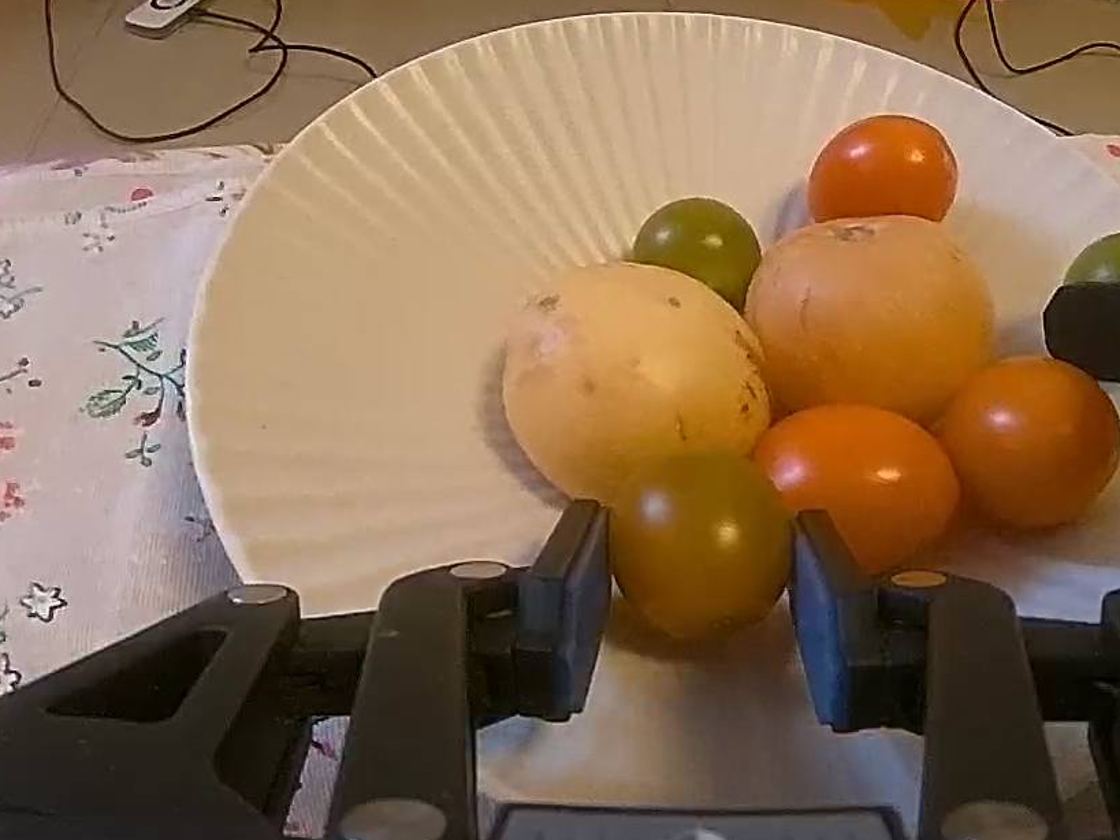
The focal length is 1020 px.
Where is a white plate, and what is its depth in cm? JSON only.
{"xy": [389, 245], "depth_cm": 20.9}
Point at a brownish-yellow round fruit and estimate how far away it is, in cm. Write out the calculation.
Location: (875, 313)
Edge pixels: (748, 319), (993, 319)
Apparent size = 993 - 748 = 245 px
Physical size ≈ 4.9 cm
Depth = focal length × physical size / apparent size = 1020 × 4.9 / 245 = 20.4 cm
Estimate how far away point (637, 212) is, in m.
0.244
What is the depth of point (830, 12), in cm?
103.7
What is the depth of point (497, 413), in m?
0.198
